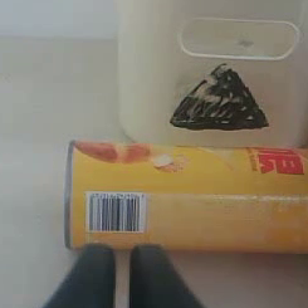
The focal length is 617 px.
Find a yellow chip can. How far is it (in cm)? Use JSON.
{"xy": [222, 199], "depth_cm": 33.8}
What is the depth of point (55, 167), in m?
0.465
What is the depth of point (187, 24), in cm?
41.8
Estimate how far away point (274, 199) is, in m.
0.341
